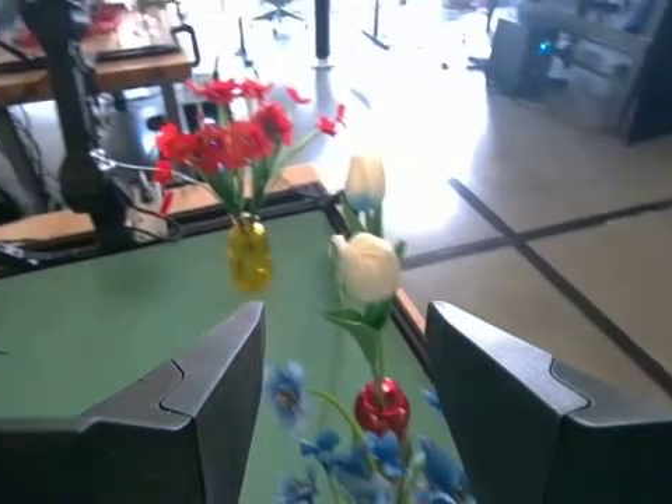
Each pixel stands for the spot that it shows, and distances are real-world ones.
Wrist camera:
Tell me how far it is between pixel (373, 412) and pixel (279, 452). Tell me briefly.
I get 15.4 cm.
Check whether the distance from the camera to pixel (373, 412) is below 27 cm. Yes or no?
no
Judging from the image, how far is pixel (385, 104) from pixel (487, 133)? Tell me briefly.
I'd say 80.1 cm.
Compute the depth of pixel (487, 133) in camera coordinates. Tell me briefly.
299.1 cm, roughly.
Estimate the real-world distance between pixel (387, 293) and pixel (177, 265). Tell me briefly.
Approximately 54.8 cm.
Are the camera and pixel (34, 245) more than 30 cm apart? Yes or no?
yes
